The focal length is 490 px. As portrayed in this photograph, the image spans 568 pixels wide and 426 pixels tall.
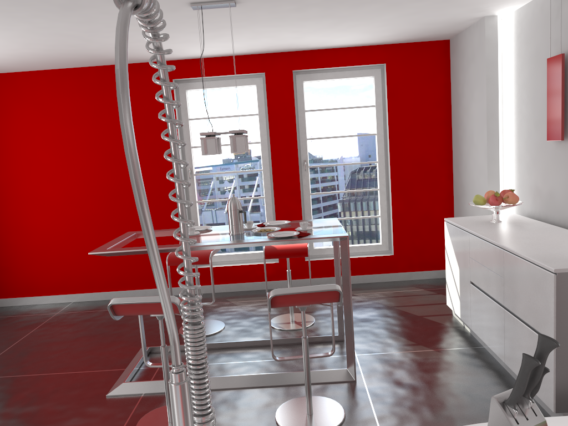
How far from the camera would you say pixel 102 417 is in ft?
10.1

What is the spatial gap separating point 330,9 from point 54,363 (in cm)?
354

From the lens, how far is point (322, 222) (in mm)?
3793

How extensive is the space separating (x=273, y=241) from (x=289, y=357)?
73 centimetres

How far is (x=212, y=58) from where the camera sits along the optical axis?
5286 mm

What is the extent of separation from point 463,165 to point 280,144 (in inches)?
76.3

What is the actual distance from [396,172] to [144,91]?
2894 mm

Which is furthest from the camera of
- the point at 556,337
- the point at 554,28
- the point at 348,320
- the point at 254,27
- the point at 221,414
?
the point at 254,27

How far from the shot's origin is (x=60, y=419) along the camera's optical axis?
3090 mm

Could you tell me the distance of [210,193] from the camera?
561 centimetres

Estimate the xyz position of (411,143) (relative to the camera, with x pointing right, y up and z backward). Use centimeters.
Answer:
(139, 76, -538)

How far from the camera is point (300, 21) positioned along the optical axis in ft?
13.3

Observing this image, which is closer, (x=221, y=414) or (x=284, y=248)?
(x=221, y=414)

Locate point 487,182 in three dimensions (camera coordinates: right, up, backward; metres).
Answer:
(1.86, 0.28, -4.49)

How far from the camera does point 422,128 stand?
5361mm

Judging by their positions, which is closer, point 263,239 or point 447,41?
point 263,239

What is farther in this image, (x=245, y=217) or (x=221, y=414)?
(x=245, y=217)

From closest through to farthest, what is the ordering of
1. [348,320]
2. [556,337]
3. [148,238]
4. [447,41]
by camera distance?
[148,238], [556,337], [348,320], [447,41]

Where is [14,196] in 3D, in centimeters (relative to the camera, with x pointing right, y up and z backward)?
(-302, 18, -551)

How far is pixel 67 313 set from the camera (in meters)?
5.24

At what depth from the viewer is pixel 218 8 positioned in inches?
138

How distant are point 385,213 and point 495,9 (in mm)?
2358

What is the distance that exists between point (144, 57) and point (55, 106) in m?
1.20
